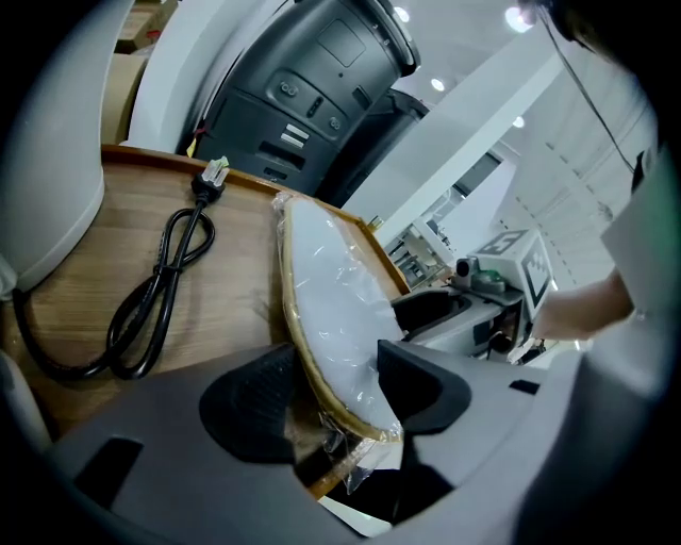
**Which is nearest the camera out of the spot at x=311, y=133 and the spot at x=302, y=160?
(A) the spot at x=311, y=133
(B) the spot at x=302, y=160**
A

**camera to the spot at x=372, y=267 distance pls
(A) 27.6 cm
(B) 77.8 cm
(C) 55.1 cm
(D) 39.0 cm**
A

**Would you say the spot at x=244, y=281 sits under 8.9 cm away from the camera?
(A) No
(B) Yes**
A

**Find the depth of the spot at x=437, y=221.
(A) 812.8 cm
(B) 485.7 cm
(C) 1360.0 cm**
B

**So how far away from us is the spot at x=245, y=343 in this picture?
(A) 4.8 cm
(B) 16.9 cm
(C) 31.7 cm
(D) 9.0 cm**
D

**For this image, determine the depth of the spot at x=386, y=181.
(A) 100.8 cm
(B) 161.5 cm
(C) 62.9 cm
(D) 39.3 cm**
C

